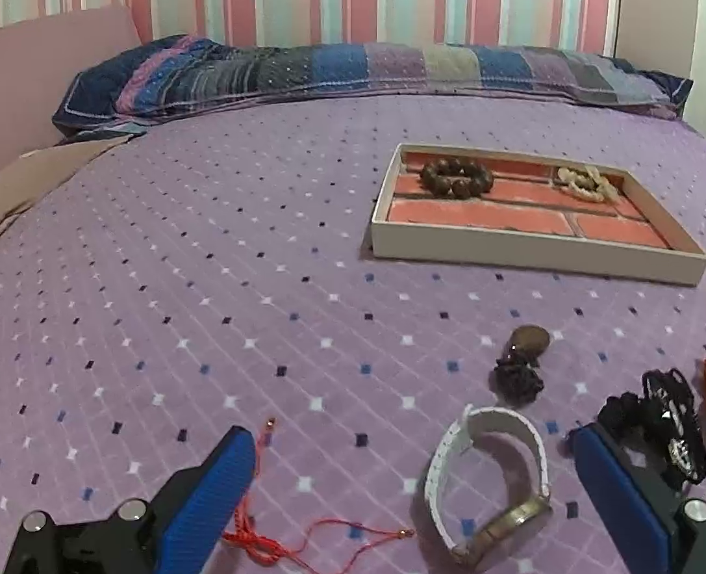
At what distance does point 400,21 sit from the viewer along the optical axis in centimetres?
146.0

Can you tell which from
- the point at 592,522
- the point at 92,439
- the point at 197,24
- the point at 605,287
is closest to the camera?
the point at 592,522

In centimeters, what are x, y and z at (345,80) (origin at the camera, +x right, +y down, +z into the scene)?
(-4.0, -59.2, 104.4)

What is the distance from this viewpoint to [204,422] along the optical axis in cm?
21.8

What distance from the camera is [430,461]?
0.620 ft

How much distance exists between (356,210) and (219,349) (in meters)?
0.229

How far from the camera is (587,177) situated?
18.51 inches

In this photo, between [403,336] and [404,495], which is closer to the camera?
[404,495]

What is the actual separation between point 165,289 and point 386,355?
216mm

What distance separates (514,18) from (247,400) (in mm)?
1876

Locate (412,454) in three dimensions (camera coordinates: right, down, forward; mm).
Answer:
(29, 87, 194)

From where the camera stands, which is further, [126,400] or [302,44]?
[302,44]

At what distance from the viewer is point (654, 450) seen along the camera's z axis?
0.166 meters

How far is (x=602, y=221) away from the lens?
1.299 ft

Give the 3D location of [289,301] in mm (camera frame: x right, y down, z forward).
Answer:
(-50, 11, 308)

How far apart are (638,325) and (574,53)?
1568mm

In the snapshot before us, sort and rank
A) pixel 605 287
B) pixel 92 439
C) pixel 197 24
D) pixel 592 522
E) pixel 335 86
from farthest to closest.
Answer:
pixel 197 24 → pixel 335 86 → pixel 605 287 → pixel 92 439 → pixel 592 522

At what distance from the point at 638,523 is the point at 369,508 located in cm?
13.6

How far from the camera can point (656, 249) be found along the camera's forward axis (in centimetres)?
28.8

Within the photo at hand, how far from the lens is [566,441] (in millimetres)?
182

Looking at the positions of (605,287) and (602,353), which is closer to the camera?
(602,353)

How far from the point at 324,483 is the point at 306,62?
3.872 feet

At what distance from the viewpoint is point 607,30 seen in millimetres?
1321
